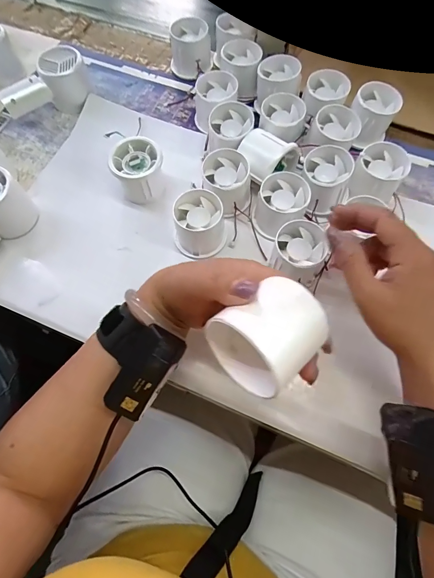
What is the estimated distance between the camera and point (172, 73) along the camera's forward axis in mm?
481

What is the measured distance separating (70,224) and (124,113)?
171 millimetres

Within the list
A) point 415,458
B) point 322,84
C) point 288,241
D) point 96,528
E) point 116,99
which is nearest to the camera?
point 415,458

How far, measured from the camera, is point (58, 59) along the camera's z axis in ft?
1.367

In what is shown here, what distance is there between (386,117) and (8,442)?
49.4 centimetres

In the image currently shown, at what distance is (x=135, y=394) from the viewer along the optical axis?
246mm

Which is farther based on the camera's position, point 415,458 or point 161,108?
point 161,108

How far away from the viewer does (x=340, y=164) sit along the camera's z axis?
364 mm

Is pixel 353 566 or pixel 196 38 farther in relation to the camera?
pixel 196 38

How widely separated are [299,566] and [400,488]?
249 millimetres

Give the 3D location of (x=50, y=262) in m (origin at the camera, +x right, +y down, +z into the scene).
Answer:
(-0.186, -0.029, 0.378)

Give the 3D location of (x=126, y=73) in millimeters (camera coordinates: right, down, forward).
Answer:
(-131, -312, 489)

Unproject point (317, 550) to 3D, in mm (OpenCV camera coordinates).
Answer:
(117, 304, 393)

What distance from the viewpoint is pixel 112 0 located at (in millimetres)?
1851

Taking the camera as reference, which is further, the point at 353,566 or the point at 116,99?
the point at 116,99

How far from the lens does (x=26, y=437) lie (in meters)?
0.265

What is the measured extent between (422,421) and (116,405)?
20.6 cm

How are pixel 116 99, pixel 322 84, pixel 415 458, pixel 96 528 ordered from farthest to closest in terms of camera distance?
pixel 116 99 > pixel 322 84 > pixel 96 528 > pixel 415 458

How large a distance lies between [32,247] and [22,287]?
48 millimetres

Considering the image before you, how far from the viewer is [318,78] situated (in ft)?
1.342

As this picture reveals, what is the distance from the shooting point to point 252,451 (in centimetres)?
49.0

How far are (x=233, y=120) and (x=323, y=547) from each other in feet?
1.664

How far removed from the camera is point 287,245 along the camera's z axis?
335 millimetres
